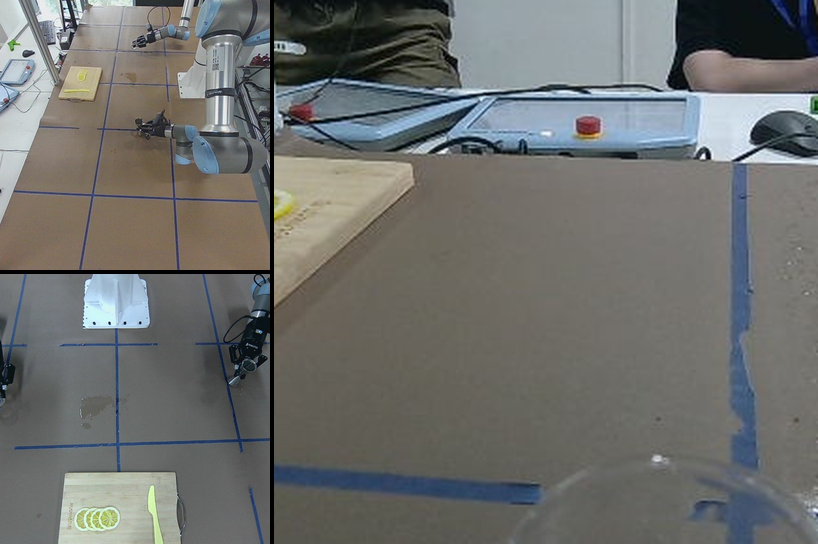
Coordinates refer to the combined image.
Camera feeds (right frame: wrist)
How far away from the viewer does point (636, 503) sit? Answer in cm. Its depth is about 30.5 centimeters.
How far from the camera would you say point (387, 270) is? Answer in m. Around 0.495 meters.
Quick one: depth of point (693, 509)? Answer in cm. 30.1 centimeters from the camera.
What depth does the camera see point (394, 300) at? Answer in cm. The camera is 46.0 centimeters from point (394, 300).
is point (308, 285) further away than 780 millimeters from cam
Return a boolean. False
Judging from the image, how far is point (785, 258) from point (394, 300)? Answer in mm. Around 219 millimeters, point to point.
